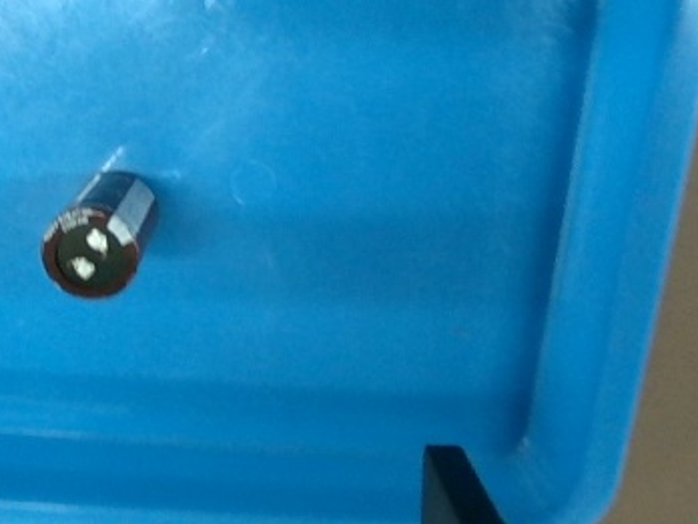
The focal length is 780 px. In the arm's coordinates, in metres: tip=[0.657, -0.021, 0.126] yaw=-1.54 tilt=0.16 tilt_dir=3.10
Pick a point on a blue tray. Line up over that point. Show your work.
Blue tray: at (382, 9)
Going straight down, the gripper lands at: (229, 279)
Error right in the picture ≈ 0.054 m
Error up in the picture ≈ 0.096 m
Picture right, in the arm's axes = (cos(yaw), sin(yaw)) = (cos(-1.54), sin(-1.54)) = (0.031, -1.000)
Picture up, in the arm's axes = (-sin(yaw), cos(yaw)) = (1.000, 0.031)
Move = error right * picture right + error up * picture up = 0.054 * (0.031, -1.000) + 0.096 * (1.000, 0.031) = (0.098, -0.051) m
Target = tip + move = (0.657, -0.021) + (0.098, -0.051) = (0.755, -0.072) m
Length of the move = sqrt(0.098^2 + (-0.051)^2) = 0.110 m
Lined up before moving (within 0.02 m)? 0.110 >= 0.02, so no
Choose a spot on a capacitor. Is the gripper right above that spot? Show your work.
Capacitor: at (93, 247)
Going straight down, the gripper lands at: (229, 279)
Error right in the picture ≈ -0.039 m
Error up in the picture ≈ 0.028 m
Picture right, in the arm's axes = (cos(yaw), sin(yaw)) = (cos(-1.54), sin(-1.54)) = (0.031, -1.000)
Picture up, in the arm's axes = (-sin(yaw), cos(yaw)) = (1.000, 0.031)
Move = error right * picture right + error up * picture up = -0.039 * (0.031, -1.000) + 0.028 * (1.000, 0.031) = (0.027, 0.040) m
Target = tip + move = (0.657, -0.021) + (0.027, 0.040) = (0.684, 0.019) m
Length of the move = sqrt(0.027^2 + 0.040^2) = 0.048 m
Lined up (within 0.02 m)? 0.048 >= 0.02, so no
